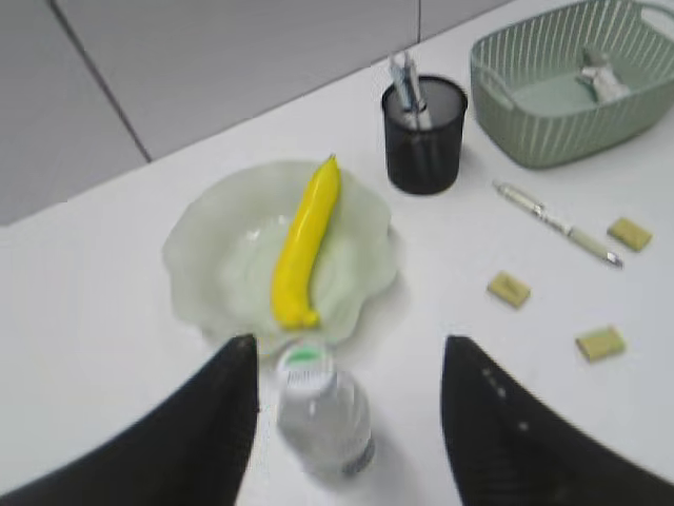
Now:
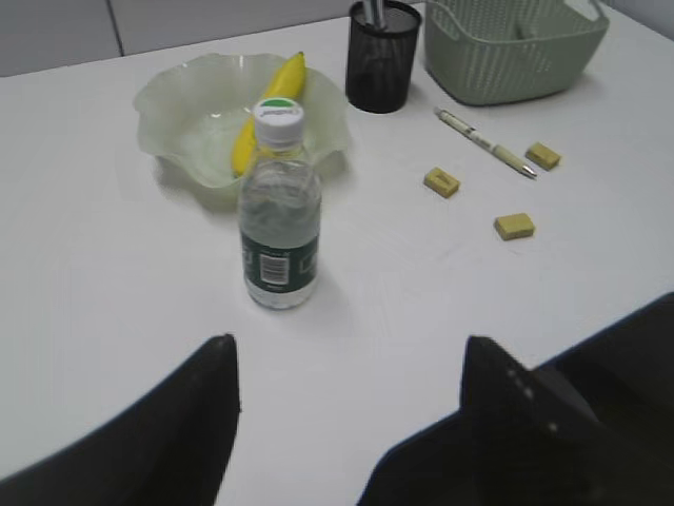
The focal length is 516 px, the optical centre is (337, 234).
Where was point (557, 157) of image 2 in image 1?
[647, 236]
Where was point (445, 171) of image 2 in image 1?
[513, 276]
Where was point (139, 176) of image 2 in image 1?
[183, 326]
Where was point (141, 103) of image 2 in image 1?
[172, 255]
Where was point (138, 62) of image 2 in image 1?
[168, 168]
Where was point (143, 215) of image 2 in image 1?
hidden
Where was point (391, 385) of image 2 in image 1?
out of view
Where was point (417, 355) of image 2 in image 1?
out of view
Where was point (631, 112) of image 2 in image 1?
out of view
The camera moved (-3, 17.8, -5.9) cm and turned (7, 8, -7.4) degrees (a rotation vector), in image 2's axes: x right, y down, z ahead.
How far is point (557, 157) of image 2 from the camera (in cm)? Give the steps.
Match in image 1: (647, 236)
Lens distortion: small
Without the rotation = (647, 236) rotated by (-7, -8, 7.4) degrees = (553, 330)
Parallax in y = 330 − 157 = 173 px
Pixels from centre = 330 − 234 = 96 px
Depth = (focal length × move down − pixels from centre × move ahead) / parallax = (516 × 17.8 − 96 × (-5.9)) / 173 = (9184.8 − (-566.4)) / 173 = 9751.2 / 173 = 56.4 cm
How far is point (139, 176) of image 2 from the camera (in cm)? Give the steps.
Match in image 1: (183, 326)
Lens distortion: small
Without the rotation = (183, 326) rotated by (-7, -8, 7.4) degrees = (79, 372)
Parallax in y = 372 − 176 = 196 px
Pixels from centre = 372 − 234 = 138 px
Depth = (focal length × move down − pixels from centre × move ahead) / parallax = (516 × 17.8 − 138 × (-5.9)) / 196 = (9184.8 − (-814.2)) / 196 = 9999 / 196 = 51.0 cm
